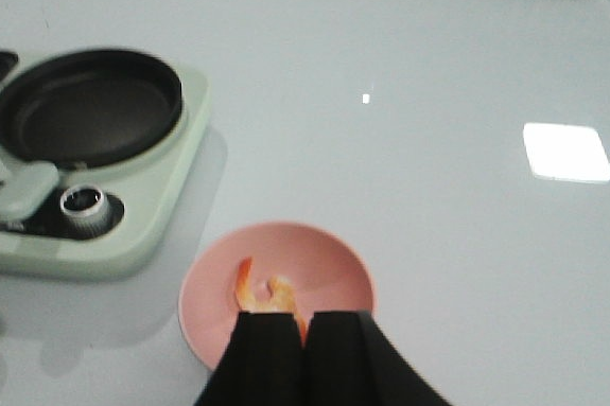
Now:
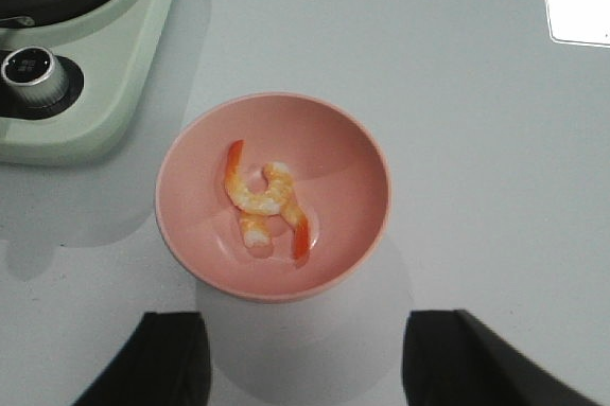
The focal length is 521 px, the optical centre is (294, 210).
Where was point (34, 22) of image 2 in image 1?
[86, 165]
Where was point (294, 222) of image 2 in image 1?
hidden
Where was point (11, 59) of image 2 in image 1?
[69, 193]
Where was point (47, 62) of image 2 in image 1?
[97, 197]
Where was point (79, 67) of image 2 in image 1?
[121, 200]
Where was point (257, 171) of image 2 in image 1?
[263, 283]
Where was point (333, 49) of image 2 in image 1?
[327, 186]
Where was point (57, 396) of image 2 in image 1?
out of view
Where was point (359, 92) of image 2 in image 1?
[348, 221]
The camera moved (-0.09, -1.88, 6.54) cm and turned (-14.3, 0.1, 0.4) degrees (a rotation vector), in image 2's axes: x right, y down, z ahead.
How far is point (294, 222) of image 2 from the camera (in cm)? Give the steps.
Match in image 1: hidden, so can't triangulate
Depth by eye ~ 33.8 cm
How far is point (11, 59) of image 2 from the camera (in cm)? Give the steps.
Match in image 1: (69, 193)
Lens distortion: small
Without the rotation = (69, 193) rotated by (14.3, -0.1, -0.4) degrees = (58, 61)
Shift in x = 58 - 11 = 47 px
Pixels from centre = 58 - 294 = -236 px
Depth = (focal length * move right - pixels from centre * move ahead) / shift = (521 * (-0.09) - (-236) * 6.54) / 47 = (-46.89 - (-1543.44)) / 47 = 1496.55 / 47 = 31.8 cm
